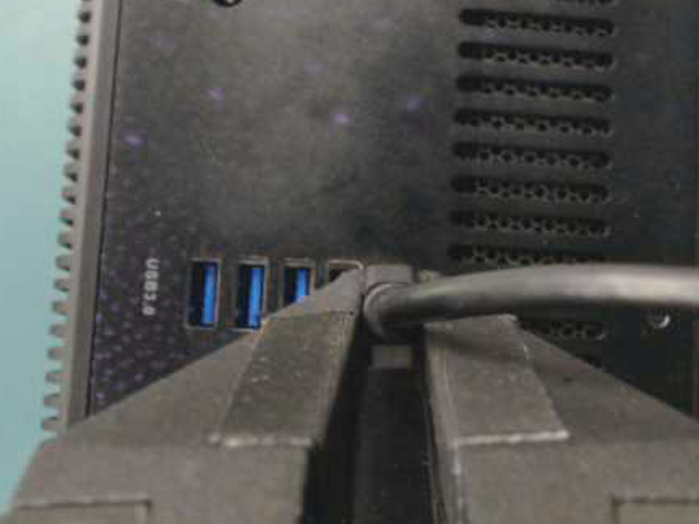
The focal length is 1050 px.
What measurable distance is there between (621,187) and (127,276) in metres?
0.088

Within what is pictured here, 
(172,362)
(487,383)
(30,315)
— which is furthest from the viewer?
(30,315)

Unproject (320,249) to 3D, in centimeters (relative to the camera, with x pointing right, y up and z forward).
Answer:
(-0.5, 0.2, 18.4)

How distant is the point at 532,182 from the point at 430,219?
0.78 inches

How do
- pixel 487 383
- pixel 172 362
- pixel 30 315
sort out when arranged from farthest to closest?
pixel 30 315 → pixel 172 362 → pixel 487 383

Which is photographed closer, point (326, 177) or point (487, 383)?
point (487, 383)

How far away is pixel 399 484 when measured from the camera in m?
0.183

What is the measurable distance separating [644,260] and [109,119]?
0.097m

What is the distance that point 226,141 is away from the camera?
185 mm

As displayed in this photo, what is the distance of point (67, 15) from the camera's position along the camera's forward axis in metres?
0.370

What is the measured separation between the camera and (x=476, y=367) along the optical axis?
11.2 centimetres

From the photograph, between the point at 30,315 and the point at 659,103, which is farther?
the point at 30,315

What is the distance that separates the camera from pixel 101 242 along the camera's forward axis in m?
0.183

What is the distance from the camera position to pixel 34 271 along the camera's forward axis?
36.4 centimetres

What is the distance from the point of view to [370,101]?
0.187 metres

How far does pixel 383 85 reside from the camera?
0.187 m

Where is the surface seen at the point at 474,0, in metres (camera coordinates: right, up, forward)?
(0.022, 0.047, 0.190)

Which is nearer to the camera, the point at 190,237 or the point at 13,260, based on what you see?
the point at 190,237

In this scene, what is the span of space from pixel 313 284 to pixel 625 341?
0.185ft

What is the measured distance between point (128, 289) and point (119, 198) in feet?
0.051

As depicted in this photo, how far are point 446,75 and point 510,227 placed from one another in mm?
29

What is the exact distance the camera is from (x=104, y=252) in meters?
0.182

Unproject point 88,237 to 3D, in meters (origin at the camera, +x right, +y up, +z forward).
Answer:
(-0.045, 0.004, 0.183)
